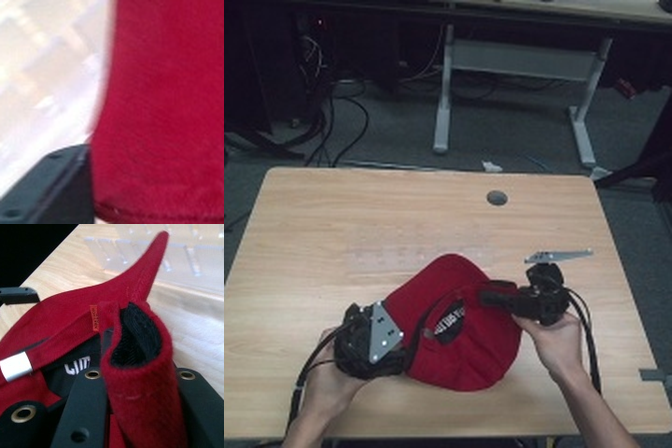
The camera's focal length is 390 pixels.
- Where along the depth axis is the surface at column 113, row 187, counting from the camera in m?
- It's 0.115m away.
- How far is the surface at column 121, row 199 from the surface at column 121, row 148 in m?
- The distance is about 0.037m.
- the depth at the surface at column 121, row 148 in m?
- It's roughly 0.142m from the lens.
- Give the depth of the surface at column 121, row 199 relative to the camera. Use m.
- The depth is 0.106m.
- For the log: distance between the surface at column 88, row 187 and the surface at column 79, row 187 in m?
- Roughly 0.005m.
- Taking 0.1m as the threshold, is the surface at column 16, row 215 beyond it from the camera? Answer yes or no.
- No.
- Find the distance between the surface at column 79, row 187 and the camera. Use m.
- Roughly 0.091m.
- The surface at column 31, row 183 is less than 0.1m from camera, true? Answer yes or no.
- Yes.
